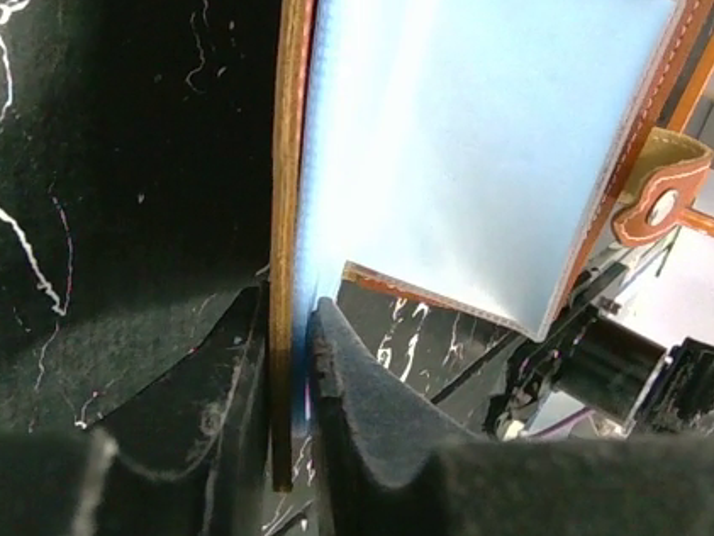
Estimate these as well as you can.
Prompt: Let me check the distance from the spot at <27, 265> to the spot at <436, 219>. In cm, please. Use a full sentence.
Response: The distance separating the spot at <27, 265> and the spot at <436, 219> is roughly 9.0 cm.

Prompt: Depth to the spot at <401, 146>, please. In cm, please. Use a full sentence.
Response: Along the camera's viewing axis, the spot at <401, 146> is 16.0 cm out.

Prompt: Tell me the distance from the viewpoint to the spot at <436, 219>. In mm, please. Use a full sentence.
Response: The z-distance from the camera to the spot at <436, 219> is 172 mm.

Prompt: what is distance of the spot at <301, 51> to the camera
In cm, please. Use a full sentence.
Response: Relative to the camera, the spot at <301, 51> sits at a depth of 9.6 cm.

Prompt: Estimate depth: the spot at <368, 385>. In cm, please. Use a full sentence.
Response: The distance between the lens and the spot at <368, 385> is 9.7 cm.

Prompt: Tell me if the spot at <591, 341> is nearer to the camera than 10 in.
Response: no

